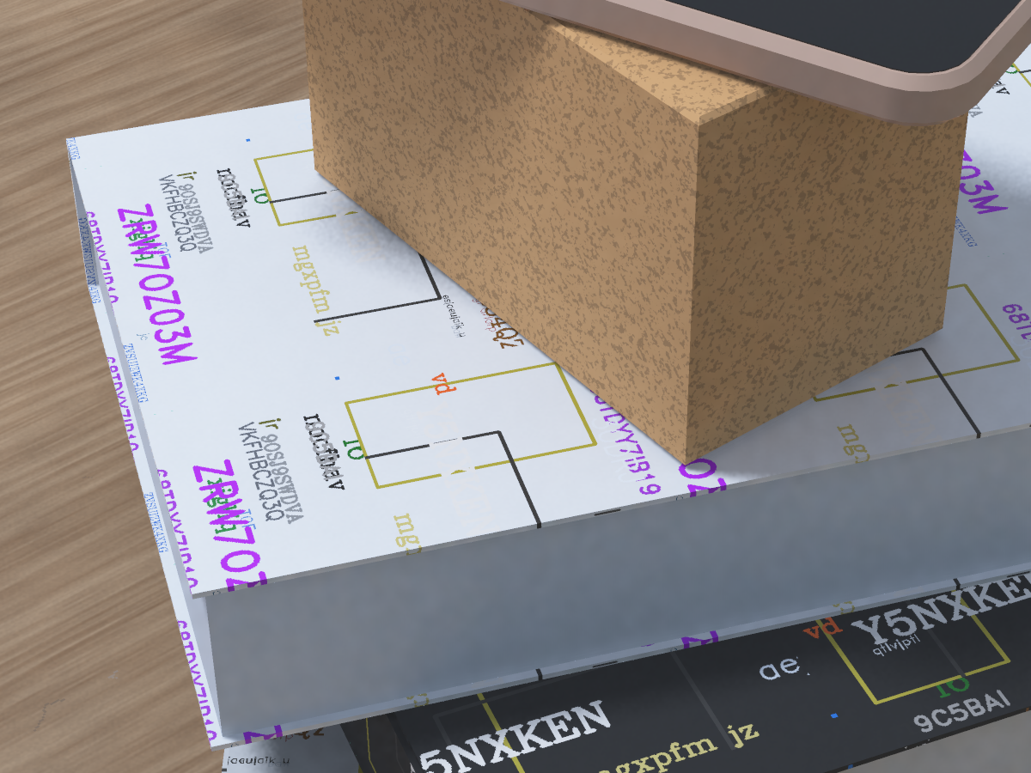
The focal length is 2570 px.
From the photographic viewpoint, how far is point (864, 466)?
0.391 meters

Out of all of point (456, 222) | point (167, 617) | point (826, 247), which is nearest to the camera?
point (826, 247)

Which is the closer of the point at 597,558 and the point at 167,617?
the point at 597,558

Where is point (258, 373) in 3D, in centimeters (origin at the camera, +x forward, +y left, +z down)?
(40.5, 4.1, -0.2)

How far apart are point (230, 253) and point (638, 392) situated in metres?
0.082

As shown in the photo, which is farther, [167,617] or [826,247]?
[167,617]

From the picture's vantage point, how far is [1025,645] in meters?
0.403

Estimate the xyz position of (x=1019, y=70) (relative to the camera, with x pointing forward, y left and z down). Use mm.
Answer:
(471, -92, -58)

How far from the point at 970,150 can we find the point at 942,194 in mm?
63

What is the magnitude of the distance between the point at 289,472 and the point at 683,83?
0.281 feet

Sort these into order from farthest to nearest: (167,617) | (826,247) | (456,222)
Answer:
(167,617) → (456,222) → (826,247)

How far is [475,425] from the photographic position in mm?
395

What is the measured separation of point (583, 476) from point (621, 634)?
0.029 m

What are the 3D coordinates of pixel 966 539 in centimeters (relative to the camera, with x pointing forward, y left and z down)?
(40.8, -7.2, 2.4)

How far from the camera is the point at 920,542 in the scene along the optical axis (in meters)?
0.405

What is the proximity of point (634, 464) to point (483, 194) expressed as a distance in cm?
5.0

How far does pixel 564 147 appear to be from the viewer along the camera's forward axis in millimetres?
377

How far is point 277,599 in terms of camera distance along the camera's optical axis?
1.227 ft

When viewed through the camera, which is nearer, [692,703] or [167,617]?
[692,703]

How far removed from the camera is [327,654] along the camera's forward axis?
384 millimetres

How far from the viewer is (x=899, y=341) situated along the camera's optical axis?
0.405 meters

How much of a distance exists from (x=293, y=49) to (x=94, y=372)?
0.127 meters

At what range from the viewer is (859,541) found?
0.401m
